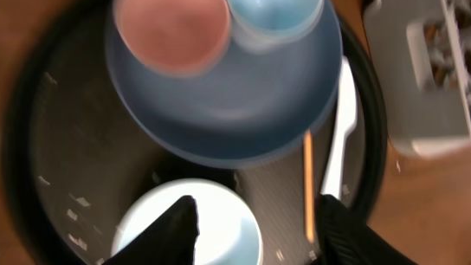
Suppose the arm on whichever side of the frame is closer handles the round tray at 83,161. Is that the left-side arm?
Yes
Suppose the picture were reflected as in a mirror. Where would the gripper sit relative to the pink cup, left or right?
Left
